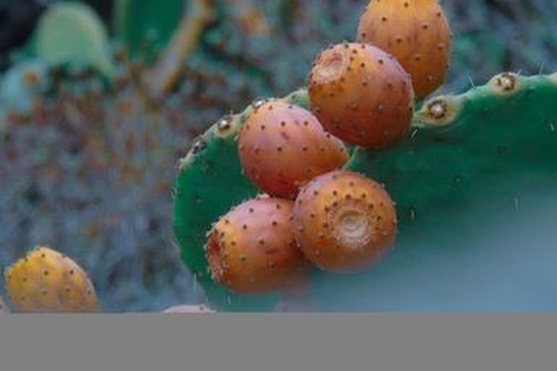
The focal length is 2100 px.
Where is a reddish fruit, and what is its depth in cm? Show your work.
Position in the image: (286, 147)
Endpoints: (238, 137), (348, 159)
Size in the image = √((348 - 238)² + (159 - 137)²) = 112 px
Actual size ≈ 6.2 cm
Depth = focal length · actual size / size in the image = 2100 · 6.2 / 112 = 116.2 cm
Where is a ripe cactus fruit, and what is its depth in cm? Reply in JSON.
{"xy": [410, 33], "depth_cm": 117.9}
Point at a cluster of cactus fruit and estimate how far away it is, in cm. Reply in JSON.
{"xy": [319, 153], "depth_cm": 117.9}
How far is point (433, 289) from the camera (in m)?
1.199
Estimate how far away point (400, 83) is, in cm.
113.9
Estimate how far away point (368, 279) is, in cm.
119.1
